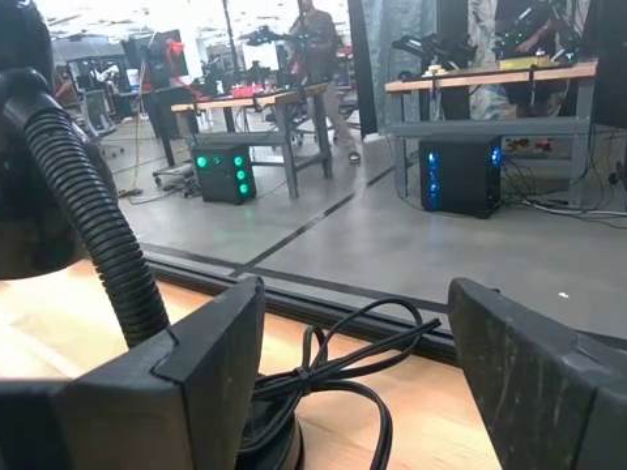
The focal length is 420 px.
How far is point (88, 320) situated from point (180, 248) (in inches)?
85.30

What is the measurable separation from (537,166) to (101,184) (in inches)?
122.68

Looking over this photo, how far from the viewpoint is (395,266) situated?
6.559 ft

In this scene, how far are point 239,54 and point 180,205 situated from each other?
1241 millimetres

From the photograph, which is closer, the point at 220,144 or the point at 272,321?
the point at 272,321

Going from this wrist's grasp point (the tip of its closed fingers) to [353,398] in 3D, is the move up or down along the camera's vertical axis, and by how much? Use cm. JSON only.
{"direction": "down", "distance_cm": 10.6}

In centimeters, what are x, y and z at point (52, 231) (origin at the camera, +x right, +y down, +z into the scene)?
(-15.2, -0.2, 24.7)

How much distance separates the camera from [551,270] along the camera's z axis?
5.887 feet

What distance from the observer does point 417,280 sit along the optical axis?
187.2 cm

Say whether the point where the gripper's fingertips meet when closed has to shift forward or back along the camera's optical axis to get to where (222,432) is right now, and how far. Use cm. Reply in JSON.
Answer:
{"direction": "back", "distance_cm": 3.2}

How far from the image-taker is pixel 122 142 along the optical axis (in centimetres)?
403.7

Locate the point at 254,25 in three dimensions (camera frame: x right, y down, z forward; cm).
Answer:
(-44.0, -155.3, 313.2)

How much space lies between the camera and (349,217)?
2674 mm

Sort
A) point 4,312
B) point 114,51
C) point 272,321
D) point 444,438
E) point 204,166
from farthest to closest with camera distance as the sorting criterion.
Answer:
1. point 114,51
2. point 204,166
3. point 4,312
4. point 272,321
5. point 444,438

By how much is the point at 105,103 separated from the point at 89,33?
0.564m

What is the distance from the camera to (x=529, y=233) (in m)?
2.156

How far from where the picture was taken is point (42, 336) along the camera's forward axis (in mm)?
461

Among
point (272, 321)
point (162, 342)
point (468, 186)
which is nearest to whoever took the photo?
point (162, 342)

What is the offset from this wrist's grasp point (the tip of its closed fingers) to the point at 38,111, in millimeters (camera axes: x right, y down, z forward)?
(-143, -78, 93)

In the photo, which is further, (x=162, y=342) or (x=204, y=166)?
(x=204, y=166)

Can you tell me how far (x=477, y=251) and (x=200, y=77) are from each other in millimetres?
2414

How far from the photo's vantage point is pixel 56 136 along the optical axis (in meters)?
0.197

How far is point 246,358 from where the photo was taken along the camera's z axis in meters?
0.090

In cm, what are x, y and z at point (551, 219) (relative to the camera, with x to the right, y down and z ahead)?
(129.5, -8.1, 227.2)

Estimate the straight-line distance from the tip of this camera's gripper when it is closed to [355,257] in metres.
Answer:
2.061

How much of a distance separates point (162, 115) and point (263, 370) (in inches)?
132.79

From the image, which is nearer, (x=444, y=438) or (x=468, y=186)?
(x=444, y=438)
